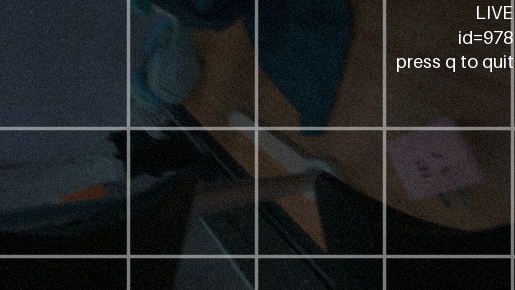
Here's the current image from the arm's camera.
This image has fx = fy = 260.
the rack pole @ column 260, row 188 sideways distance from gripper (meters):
0.006 right
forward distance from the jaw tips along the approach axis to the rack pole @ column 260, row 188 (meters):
0.037
